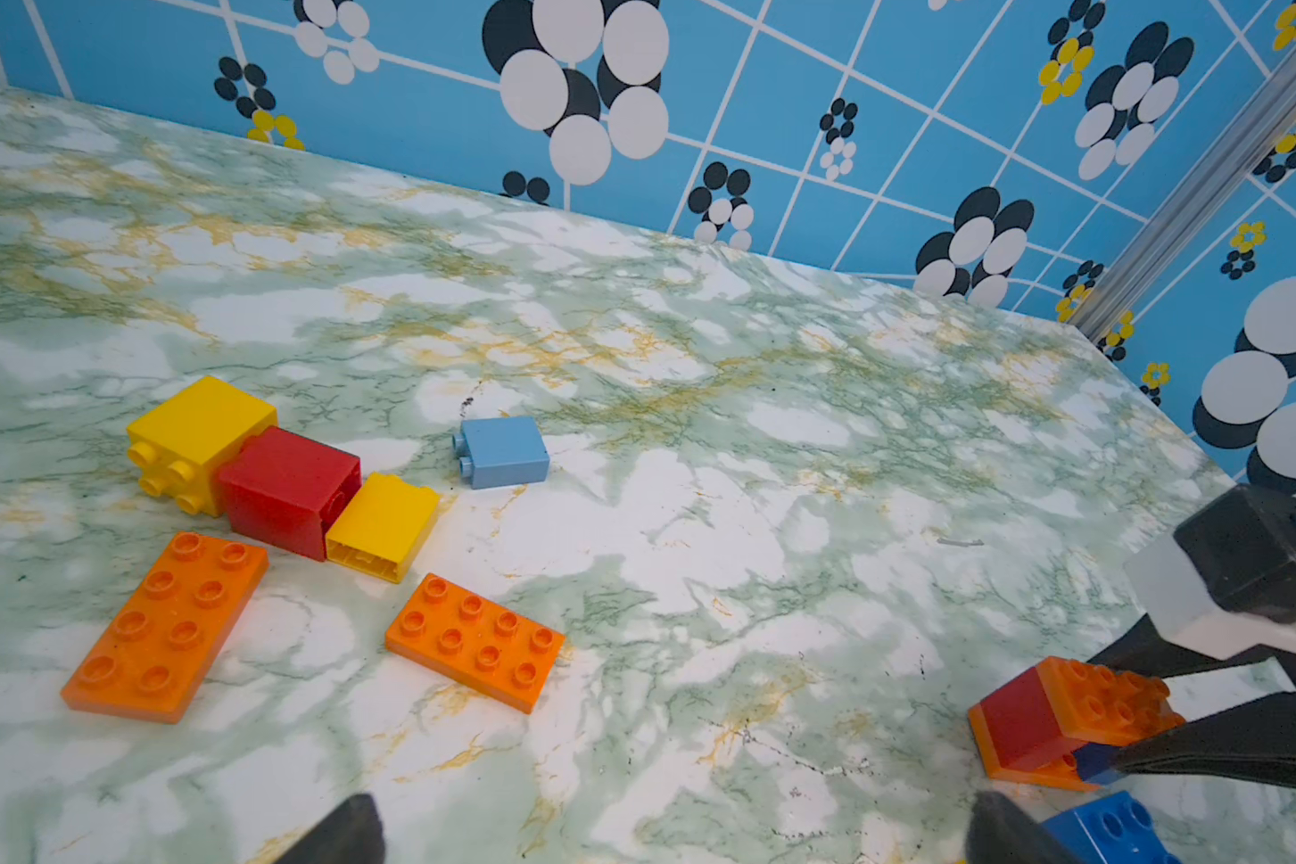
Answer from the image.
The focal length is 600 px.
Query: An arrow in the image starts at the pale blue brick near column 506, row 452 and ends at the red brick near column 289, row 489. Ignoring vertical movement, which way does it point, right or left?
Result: left
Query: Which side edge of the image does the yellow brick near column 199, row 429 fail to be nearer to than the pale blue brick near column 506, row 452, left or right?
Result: right
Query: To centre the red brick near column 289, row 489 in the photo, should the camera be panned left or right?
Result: left
